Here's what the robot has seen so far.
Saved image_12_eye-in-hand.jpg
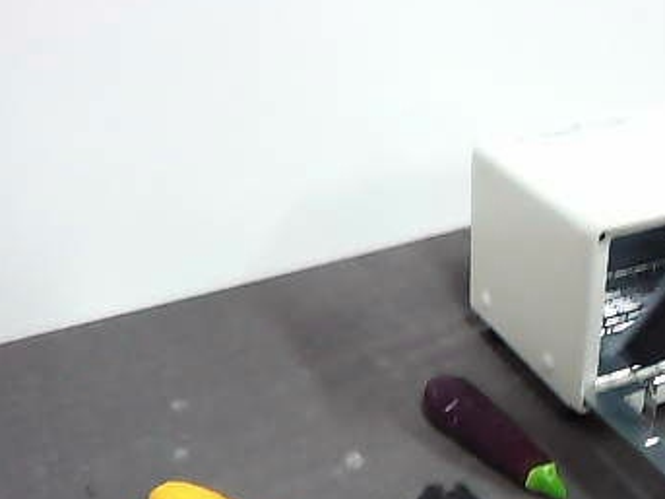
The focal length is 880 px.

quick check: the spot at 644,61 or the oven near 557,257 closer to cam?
the oven near 557,257
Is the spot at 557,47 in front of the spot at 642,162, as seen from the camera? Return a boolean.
false
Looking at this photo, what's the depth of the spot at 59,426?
roughly 81 cm
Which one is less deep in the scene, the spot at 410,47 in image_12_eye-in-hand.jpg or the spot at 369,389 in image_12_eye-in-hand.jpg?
the spot at 369,389 in image_12_eye-in-hand.jpg
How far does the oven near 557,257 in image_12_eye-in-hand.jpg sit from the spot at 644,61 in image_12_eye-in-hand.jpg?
roughly 53 cm
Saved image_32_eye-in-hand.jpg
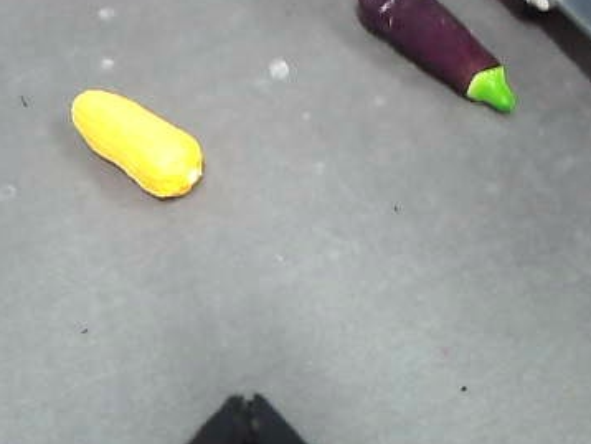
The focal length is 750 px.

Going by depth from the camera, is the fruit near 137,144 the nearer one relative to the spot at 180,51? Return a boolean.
true
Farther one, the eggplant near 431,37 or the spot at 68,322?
the eggplant near 431,37
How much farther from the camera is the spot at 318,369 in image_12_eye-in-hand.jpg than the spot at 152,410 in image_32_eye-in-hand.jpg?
43 cm
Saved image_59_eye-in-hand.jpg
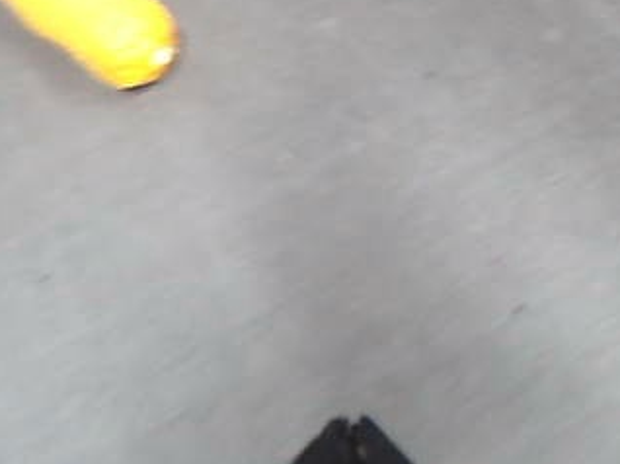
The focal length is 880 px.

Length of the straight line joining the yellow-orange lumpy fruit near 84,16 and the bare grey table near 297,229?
roughly 16 cm
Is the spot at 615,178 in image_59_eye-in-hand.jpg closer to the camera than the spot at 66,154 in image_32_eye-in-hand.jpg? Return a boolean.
true
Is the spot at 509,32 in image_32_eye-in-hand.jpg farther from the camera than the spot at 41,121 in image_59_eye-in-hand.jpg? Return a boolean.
true
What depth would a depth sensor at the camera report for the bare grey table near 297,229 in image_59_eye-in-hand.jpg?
roughly 43 cm
